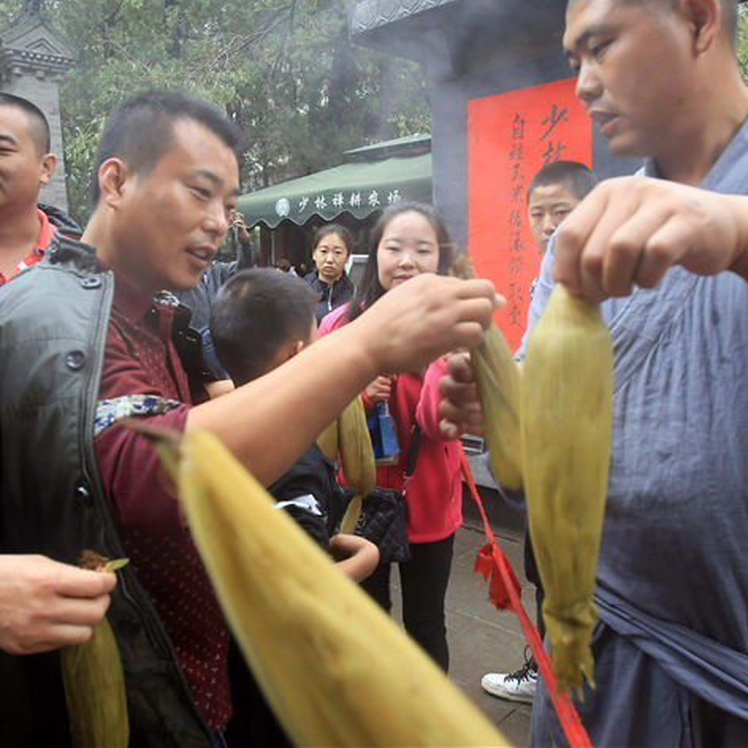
From the lens, the woman holding corn located at [415, 430] is about 202.0 cm away.
Of the spot at pixel [566, 408] and the spot at pixel [110, 230], the shallower in depth is the spot at pixel [566, 408].
As far as I can tell, the man in red shirt located at [151, 387] is 96.4 cm from the camera.
The spot at pixel [713, 542] has a depth from the camera of 95.3 cm.
The spot at pixel [80, 336] sits 95.3 cm from the camera.
